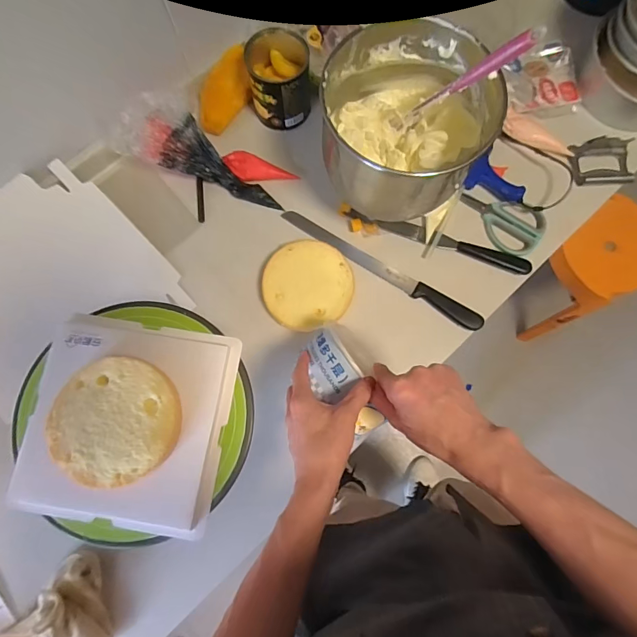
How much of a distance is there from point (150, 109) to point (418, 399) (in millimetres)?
601

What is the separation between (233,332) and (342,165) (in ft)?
1.025

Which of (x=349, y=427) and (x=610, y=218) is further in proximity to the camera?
(x=610, y=218)

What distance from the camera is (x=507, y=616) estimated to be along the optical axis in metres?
0.282

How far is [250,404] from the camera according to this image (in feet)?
1.702

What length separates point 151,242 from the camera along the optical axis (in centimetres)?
67.9

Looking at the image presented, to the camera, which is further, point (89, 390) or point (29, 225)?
point (29, 225)

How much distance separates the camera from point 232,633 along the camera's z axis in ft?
1.060

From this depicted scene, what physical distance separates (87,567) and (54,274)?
45.3cm

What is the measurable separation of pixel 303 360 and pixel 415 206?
281 mm

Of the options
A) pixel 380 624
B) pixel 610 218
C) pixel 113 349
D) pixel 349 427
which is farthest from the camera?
pixel 610 218

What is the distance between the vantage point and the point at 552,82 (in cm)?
74.7

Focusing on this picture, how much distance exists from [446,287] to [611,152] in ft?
1.283

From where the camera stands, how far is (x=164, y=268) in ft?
2.213

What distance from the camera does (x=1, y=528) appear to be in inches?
23.74

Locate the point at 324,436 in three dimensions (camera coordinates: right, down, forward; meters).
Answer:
(0.006, 0.120, 0.418)

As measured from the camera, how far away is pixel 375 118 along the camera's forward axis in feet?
1.987

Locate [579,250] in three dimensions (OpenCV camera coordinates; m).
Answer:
(0.716, -0.187, 1.131)

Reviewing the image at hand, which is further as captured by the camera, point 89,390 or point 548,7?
point 548,7

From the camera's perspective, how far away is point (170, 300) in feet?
2.186

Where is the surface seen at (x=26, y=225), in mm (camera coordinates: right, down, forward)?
(-467, -148, 658)

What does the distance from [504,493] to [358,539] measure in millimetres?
211

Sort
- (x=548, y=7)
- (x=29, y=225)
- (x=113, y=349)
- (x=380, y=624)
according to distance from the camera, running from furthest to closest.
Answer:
(x=548, y=7)
(x=29, y=225)
(x=113, y=349)
(x=380, y=624)
